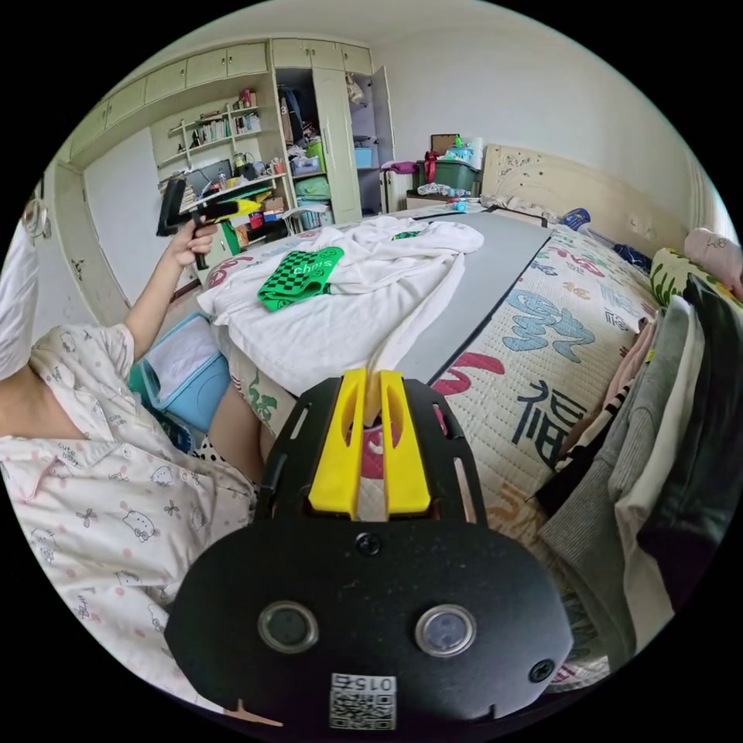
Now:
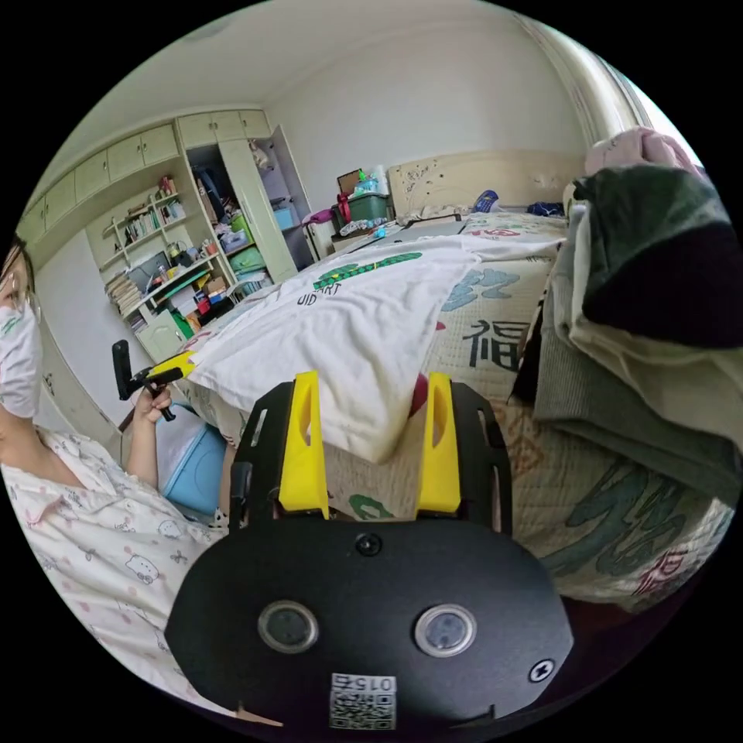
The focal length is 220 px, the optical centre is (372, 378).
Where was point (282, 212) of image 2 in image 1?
[364, 151]
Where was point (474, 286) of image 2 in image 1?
[548, 329]
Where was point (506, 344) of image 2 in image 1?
[555, 428]
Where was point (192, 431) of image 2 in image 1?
[206, 350]
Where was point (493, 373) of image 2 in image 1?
[529, 459]
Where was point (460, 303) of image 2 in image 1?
[529, 345]
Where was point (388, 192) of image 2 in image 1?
[480, 167]
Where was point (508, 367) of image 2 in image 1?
[546, 459]
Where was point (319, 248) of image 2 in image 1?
[391, 198]
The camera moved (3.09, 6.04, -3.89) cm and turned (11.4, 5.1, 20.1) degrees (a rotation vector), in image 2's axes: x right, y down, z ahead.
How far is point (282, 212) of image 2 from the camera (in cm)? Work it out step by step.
Same point in image 1: (364, 151)
Lens distortion: too large to triangulate
Depth by eye ~ 254.9 cm
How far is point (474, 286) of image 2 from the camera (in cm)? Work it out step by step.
Same point in image 1: (548, 329)
Lens distortion: too large to triangulate
Depth by eye ~ 35.7 cm
